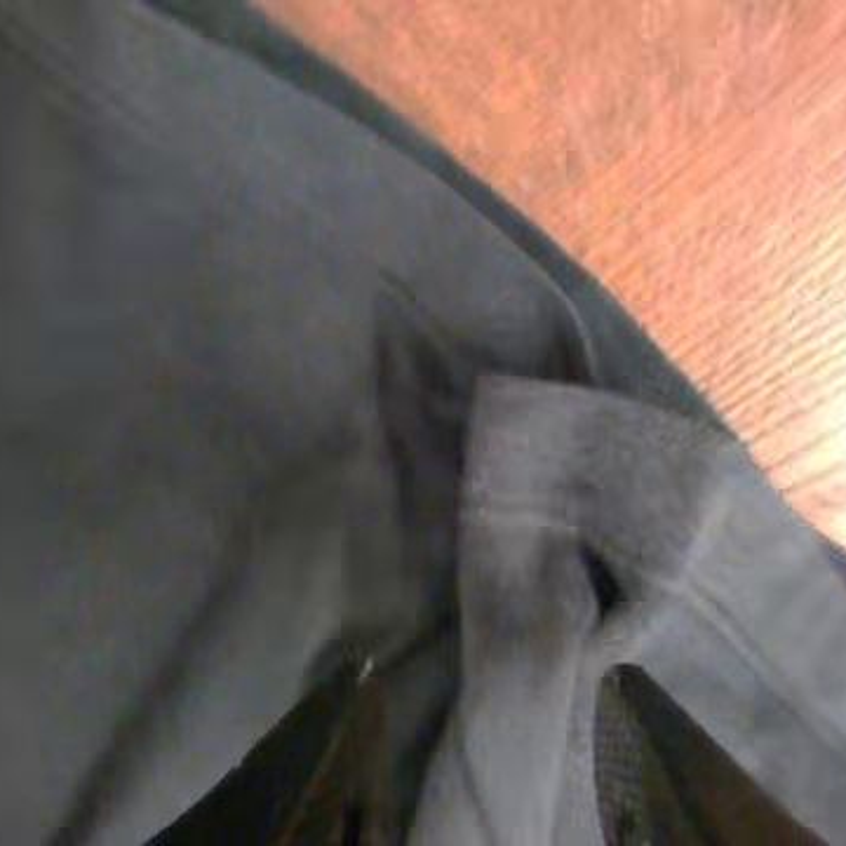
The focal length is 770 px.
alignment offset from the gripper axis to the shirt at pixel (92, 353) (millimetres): left: 89 / up: 14
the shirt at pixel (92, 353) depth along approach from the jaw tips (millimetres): 90
